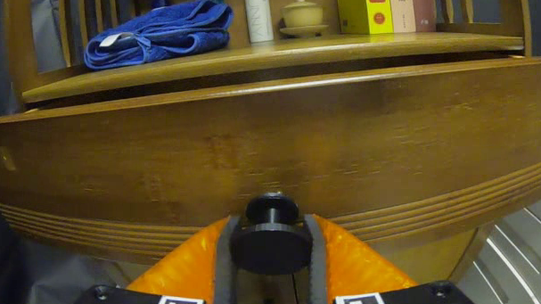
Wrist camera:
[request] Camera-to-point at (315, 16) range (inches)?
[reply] 18.5 inches.
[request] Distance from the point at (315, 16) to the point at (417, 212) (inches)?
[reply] 17.6 inches.
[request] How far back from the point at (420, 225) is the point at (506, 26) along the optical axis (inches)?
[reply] 2.0 inches.
